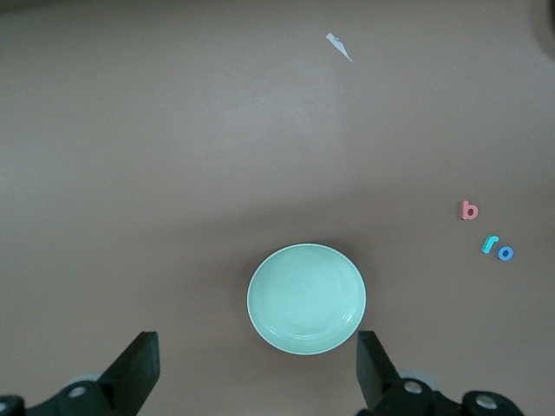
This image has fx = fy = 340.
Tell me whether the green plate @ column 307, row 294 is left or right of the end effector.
right
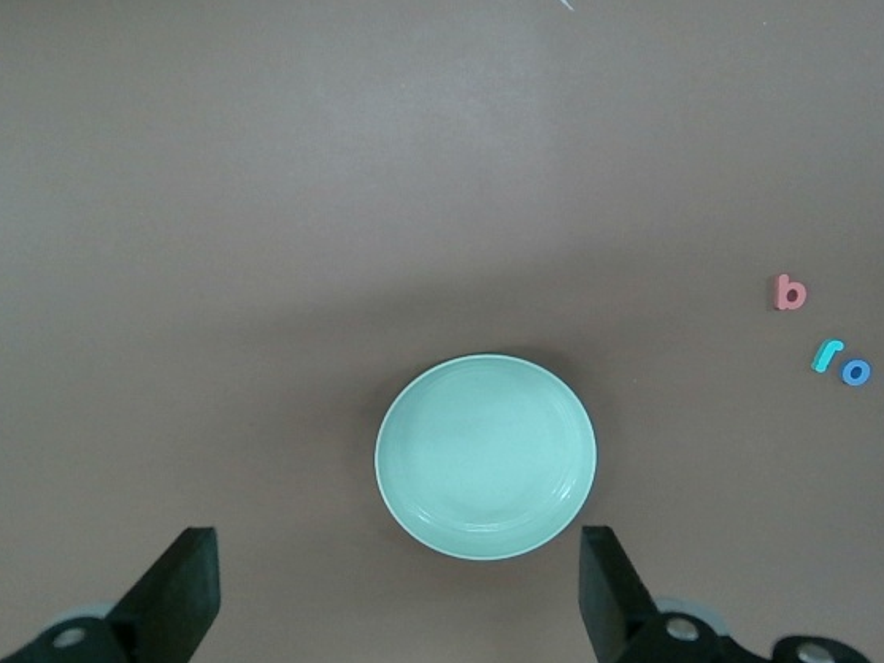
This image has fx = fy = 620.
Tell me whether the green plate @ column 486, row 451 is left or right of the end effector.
right
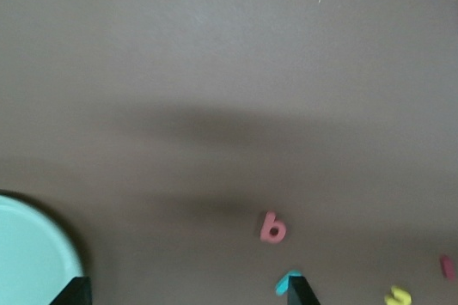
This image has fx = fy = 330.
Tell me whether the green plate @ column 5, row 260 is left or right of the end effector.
left
